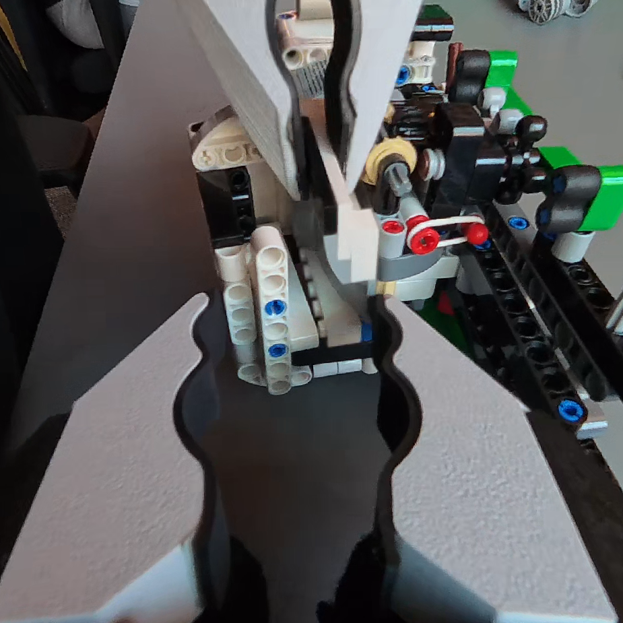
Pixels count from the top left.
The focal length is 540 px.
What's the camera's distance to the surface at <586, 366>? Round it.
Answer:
12 cm
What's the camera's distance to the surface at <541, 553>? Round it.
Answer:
7 cm
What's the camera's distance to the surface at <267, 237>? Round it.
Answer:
13 cm
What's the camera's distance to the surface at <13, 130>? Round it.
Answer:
24 cm
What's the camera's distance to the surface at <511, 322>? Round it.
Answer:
13 cm
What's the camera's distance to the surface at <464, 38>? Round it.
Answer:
34 cm
